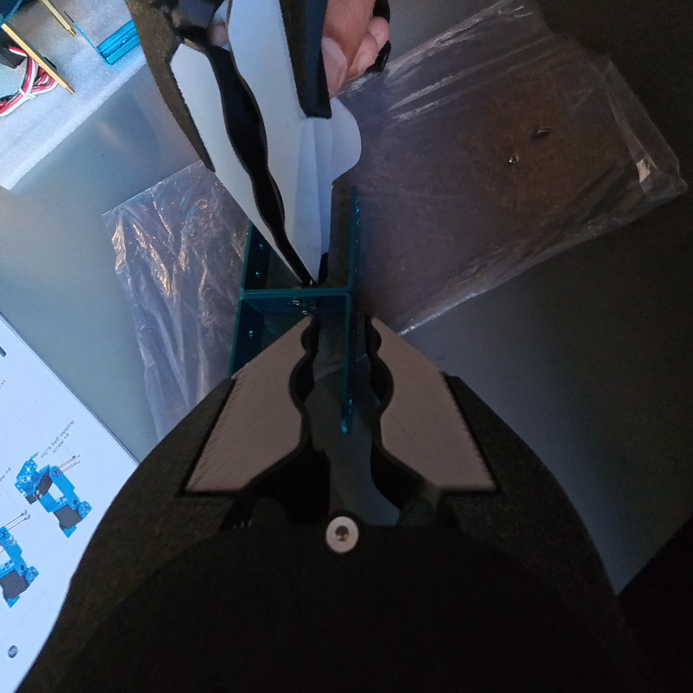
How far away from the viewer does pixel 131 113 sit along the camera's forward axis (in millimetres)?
223

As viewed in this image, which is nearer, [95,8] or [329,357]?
[329,357]

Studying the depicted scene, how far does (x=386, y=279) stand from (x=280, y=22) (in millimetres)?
104

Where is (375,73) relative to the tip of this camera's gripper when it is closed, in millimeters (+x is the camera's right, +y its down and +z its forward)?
(19, -165, 39)

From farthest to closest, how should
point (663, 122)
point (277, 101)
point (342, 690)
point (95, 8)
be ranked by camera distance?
point (95, 8), point (663, 122), point (277, 101), point (342, 690)

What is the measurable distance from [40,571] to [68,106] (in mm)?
324

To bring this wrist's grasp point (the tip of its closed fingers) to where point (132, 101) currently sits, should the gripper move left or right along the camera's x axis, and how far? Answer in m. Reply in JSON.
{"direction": "left", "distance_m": 0.166}

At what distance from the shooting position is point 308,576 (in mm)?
46

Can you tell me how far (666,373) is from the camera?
130 millimetres

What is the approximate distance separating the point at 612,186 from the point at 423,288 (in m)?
0.111

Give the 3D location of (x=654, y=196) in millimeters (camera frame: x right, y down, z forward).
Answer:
(156, -76, 148)

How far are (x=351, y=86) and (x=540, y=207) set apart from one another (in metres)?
0.146

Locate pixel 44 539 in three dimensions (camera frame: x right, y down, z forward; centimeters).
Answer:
(-16.2, 10.3, 15.6)

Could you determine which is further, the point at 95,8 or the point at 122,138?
the point at 95,8

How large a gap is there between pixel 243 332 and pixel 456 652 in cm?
13.4

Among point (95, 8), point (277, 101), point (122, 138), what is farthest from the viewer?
point (95, 8)

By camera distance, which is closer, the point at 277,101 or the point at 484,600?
the point at 484,600

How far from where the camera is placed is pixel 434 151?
6.83 inches

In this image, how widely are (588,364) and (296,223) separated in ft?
0.484

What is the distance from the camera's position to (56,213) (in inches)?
8.31

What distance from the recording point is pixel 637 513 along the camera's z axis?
0.120 metres

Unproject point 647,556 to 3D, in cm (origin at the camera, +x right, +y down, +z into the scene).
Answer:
(12.1, 8.4, 11.6)

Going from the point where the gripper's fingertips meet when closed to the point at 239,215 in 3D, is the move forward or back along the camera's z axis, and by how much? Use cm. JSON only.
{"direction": "forward", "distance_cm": 3.3}

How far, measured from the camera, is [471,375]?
143 mm

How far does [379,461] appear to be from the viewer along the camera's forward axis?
0.240 feet

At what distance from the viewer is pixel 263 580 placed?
0.151 feet

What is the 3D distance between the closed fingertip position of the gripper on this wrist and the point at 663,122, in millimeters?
200
